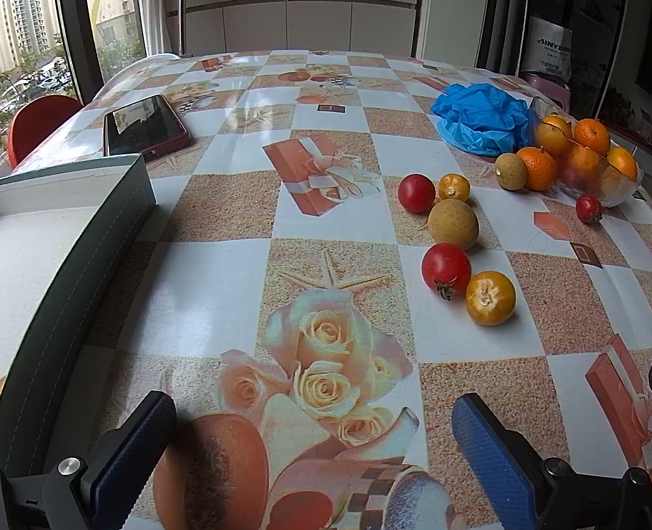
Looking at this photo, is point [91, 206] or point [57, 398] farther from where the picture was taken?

Point [91, 206]

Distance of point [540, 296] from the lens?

149 mm

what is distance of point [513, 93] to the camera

431 mm

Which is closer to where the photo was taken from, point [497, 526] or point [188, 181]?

Point [497, 526]

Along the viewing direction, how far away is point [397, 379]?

119 mm

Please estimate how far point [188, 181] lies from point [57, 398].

154 mm

